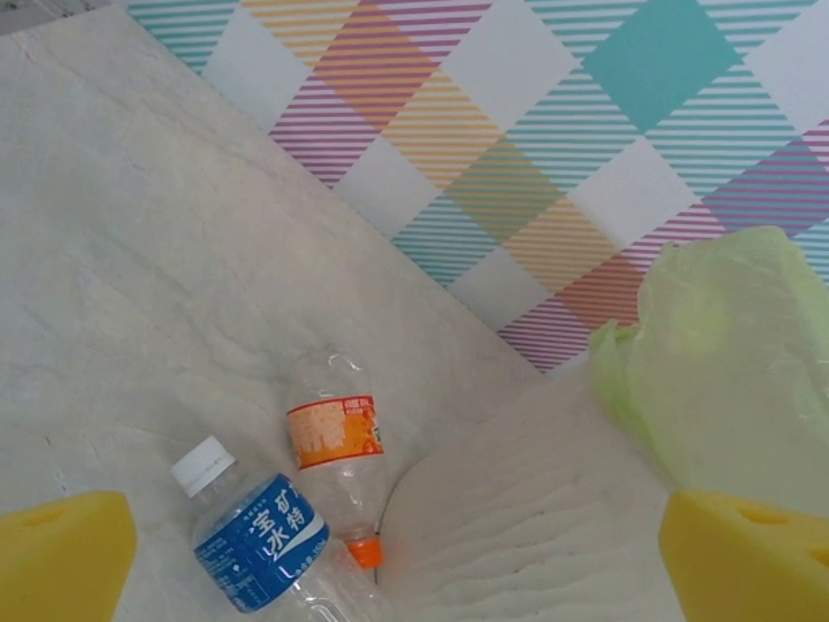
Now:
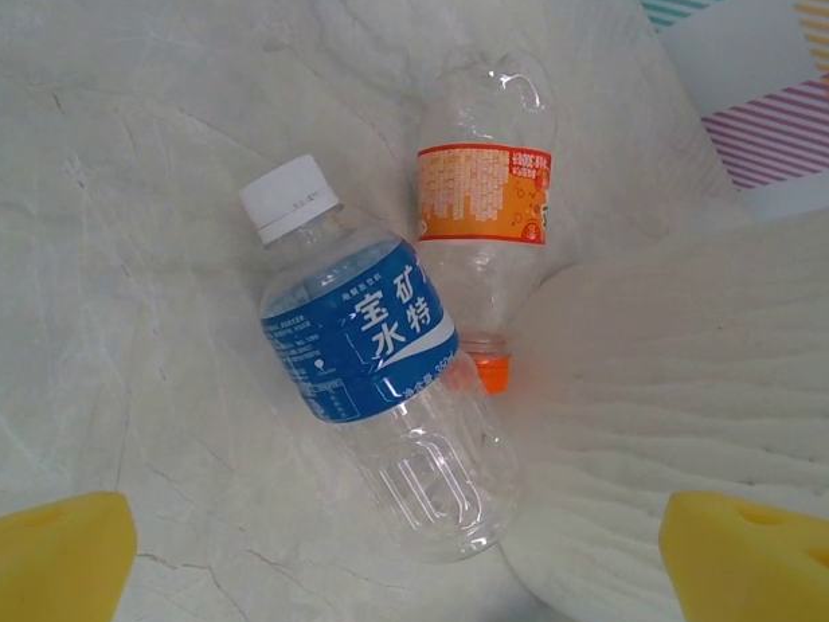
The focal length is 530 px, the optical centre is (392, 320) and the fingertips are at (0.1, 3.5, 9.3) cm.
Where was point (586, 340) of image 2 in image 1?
[425, 510]
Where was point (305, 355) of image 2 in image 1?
[226, 564]
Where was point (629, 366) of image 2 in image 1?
[449, 519]
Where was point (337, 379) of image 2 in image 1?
[250, 575]
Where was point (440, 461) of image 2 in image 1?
[330, 618]
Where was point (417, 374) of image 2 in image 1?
[301, 558]
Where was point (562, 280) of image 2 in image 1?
[415, 470]
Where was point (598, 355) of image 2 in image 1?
[433, 518]
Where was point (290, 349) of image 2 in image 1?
[216, 563]
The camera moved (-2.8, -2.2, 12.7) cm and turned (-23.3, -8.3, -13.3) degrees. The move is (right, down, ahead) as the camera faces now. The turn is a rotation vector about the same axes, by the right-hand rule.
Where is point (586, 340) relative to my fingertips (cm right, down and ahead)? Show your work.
Match in image 1: (425, 510)
Lens distortion: small
Without the rotation = (425, 510) rotated by (23.3, 8.3, 13.3) degrees = (481, 301)
Disparity in x = 481 - 586 = -105 px
Pixels from centre = 481 - 392 = 89 px
Depth = (focal length · move right - pixels from centre · move ahead) / disparity = (530 · (-2.8) - 89 · 12.7) / (-105) = (-1484 - 1130.3) / (-105) = -2614.3 / (-105) = 24.9 cm
Right of the camera = (x - centre x) · depth / focal length = (586 - 392) · 24.9 / 530 = 9.1 cm
Down from the camera = (y - centre y) · depth / focal length = (340 - 320) · 24.9 / 530 = 0.9 cm
From the fingertips = (right, down, depth) - fingertips = (9.1, 0.9, 24.9) - (0.1, 3.5, 9.3) = (9.0, -2.6, 15.6) cm
Between the fingers? no
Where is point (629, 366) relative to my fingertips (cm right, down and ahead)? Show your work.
Match in image 1: (449, 519)
Lens distortion: small
Without the rotation = (449, 519) rotated by (23.3, 8.3, 13.3) degrees = (501, 314)
Disparity in x = 501 - 629 = -128 px
Pixels from centre = 501 - 392 = 109 px
Depth = (focal length · move right - pixels from centre · move ahead) / disparity = (530 · (-2.8) - 109 · 12.7) / (-128) = (-1484 - 1384.3) / (-128) = -2868.3 / (-128) = 22.4 cm
Right of the camera = (x - centre x) · depth / focal length = (629 - 392) · 22.4 / 530 = 10.0 cm
Down from the camera = (y - centre y) · depth / focal length = (366 - 320) · 22.4 / 530 = 1.9 cm
From the fingertips = (right, down, depth) - fingertips = (10.0, 1.9, 22.4) - (0.1, 3.5, 9.3) = (9.9, -1.6, 13.1) cm
Between the fingers? no
